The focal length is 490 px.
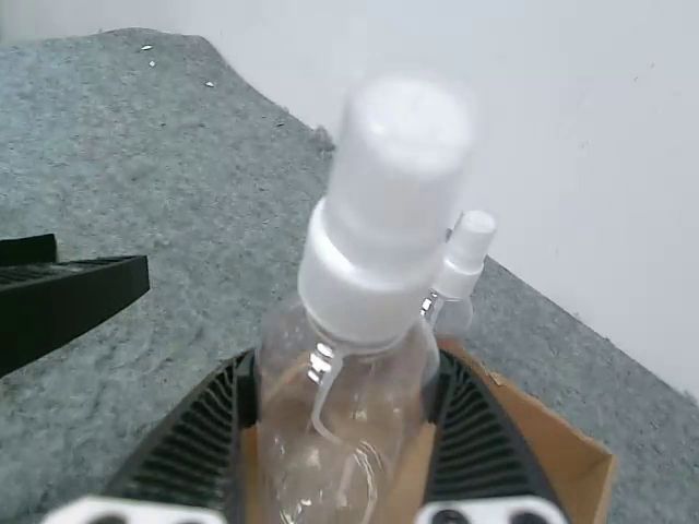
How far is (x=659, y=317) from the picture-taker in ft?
1.314

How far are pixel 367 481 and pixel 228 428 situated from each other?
0.040 meters

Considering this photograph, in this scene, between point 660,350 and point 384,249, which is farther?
point 660,350

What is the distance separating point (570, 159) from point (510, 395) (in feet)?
0.669

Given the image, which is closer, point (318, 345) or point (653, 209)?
point (318, 345)

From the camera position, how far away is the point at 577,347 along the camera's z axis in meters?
0.413

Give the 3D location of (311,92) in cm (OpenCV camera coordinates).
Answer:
(-3.5, -17.5, 51.4)

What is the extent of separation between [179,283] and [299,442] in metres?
0.255

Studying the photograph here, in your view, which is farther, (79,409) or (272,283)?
(272,283)

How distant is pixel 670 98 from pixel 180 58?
0.485 m

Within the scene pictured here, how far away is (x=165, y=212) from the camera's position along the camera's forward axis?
395 millimetres

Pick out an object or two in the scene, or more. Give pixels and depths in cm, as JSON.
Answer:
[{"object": "cardboard box", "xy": [557, 464], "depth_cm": 28.8}]

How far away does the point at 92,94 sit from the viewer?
0.478 m

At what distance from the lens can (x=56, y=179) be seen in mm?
385

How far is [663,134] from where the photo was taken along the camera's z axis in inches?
13.48

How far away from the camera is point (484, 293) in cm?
43.5

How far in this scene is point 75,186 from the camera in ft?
1.270

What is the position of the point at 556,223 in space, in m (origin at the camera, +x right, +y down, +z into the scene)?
(0.179, -0.032, 0.422)
